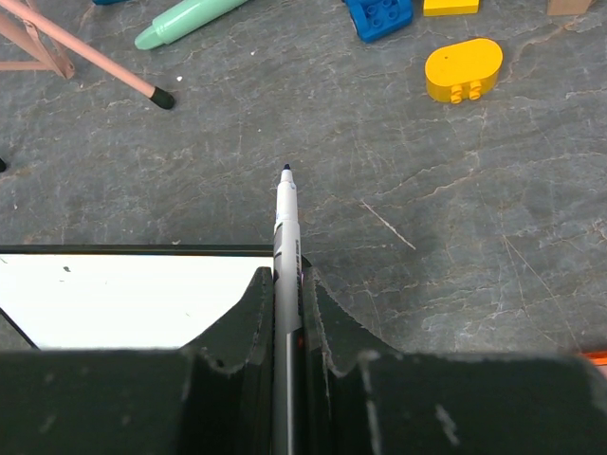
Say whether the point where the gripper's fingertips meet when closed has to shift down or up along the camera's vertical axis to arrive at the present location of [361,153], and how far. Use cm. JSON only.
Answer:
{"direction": "up", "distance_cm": 9.1}

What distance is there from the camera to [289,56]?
450mm

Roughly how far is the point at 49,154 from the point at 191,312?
40.1 centimetres

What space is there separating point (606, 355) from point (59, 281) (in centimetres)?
39.8

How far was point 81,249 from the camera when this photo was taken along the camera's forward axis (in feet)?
0.87

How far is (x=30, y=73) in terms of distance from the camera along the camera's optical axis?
58.0 centimetres

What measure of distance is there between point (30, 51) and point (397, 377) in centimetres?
60.2

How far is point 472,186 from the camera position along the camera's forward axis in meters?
0.37

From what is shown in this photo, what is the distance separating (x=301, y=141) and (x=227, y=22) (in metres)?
0.19

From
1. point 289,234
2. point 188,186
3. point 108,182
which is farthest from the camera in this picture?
point 108,182

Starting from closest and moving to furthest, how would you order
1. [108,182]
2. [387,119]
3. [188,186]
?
[387,119] < [188,186] < [108,182]

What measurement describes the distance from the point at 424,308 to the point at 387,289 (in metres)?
0.04

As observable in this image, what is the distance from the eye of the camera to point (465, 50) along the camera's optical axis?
0.36m

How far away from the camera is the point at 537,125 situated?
1.182 feet

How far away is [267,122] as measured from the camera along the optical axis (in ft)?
1.46

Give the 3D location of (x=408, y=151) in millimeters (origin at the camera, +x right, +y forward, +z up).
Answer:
(99, 391, 72)

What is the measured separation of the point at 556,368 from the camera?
3.4 cm

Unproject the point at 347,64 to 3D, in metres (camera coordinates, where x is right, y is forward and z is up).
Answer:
(0.046, 0.427, 0.169)

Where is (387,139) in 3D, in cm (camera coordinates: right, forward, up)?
(8.1, 39.9, 8.5)

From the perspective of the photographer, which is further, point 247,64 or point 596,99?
point 247,64

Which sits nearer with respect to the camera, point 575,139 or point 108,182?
point 575,139

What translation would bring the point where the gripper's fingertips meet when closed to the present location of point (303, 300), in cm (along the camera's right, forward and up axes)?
(0.4, -3.9, -0.2)

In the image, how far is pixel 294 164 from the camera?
16.73 inches

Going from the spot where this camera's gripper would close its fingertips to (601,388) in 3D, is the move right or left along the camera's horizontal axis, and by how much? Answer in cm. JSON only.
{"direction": "right", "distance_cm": 2.8}

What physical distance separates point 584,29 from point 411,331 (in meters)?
0.31

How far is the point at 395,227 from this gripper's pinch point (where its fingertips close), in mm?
250

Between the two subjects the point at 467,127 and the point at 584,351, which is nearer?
the point at 584,351
